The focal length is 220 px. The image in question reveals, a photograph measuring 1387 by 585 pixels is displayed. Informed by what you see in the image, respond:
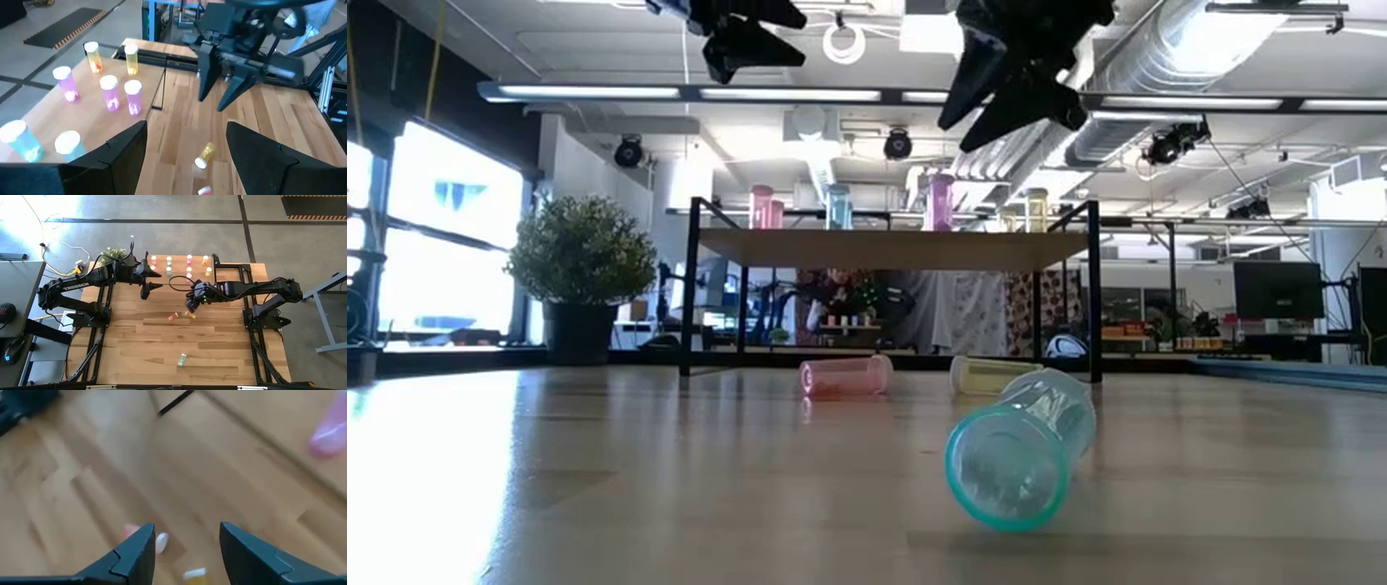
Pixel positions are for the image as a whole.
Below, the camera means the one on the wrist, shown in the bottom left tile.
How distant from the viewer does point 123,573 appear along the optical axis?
5.8 centimetres

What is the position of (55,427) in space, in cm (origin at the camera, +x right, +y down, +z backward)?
(-24.2, -12.2, -44.0)

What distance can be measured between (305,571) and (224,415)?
34.9 cm

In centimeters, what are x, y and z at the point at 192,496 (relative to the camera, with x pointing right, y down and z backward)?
(2.8, 1.4, -32.7)

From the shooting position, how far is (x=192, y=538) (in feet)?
0.996

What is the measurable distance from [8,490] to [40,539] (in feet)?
0.444

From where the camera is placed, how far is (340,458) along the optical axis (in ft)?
0.522

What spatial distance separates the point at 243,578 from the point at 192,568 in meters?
0.222

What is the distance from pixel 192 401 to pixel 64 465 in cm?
26.2

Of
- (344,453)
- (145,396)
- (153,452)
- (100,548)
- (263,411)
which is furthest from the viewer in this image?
(145,396)

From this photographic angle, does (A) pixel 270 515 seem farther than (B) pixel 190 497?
No

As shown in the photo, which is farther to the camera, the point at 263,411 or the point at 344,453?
the point at 263,411

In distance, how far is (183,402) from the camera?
0.400m

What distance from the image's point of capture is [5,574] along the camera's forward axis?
33.7cm

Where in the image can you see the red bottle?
[130, 530]

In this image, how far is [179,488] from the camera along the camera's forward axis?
0.337m

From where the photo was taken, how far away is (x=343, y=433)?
0.143 metres

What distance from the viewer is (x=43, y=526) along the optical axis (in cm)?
35.8
